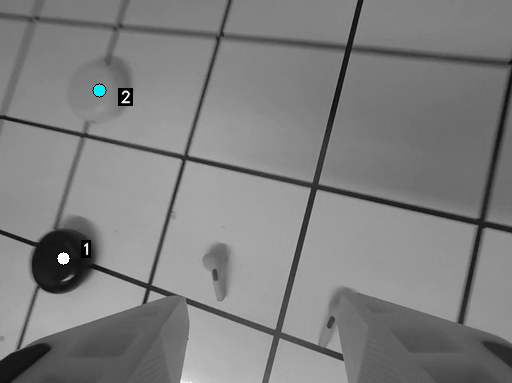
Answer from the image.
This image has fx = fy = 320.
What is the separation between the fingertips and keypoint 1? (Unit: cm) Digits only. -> 20.7
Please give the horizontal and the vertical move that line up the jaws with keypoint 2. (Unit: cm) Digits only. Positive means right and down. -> -12.8, -3.5
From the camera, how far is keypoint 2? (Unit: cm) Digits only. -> 24.9
